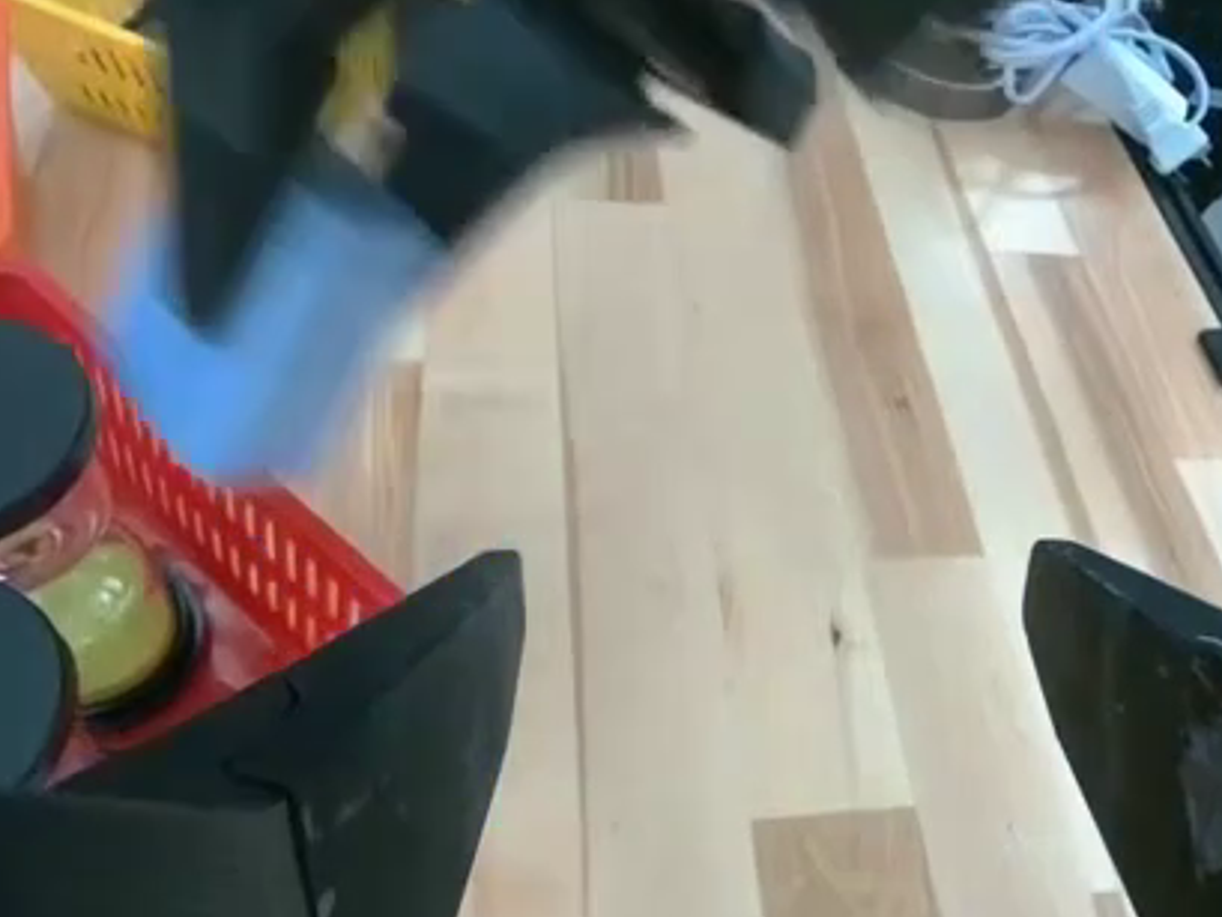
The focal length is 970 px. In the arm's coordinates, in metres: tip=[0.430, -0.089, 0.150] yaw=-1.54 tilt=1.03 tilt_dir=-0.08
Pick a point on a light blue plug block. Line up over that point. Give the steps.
Light blue plug block: pixel (246, 386)
Going straight down, the gripper lands at: (627, 895)
Gap right in the image ~ -0.079 m
Gap up in the image ~ 0.050 m
Image right, in the arm's axes = (cos(yaw), sin(yaw)) = (cos(-1.54), sin(-1.54)) = (0.031, -1.000)
Image up, in the arm's axes = (-sin(yaw), cos(yaw)) = (1.000, 0.031)
Move = gap right * image right + gap up * image up = -0.079 * (0.031, -1.000) + 0.050 * (1.000, 0.031) = (0.048, 0.081) m
Target = tip + move = (0.430, -0.089) + (0.048, 0.081) = (0.478, -0.008) m
Length of the move = sqrt(0.048**2 + 0.081**2) = 0.094 m
Already lined up (within 0.02 m)? 0.094 >= 0.02, so no
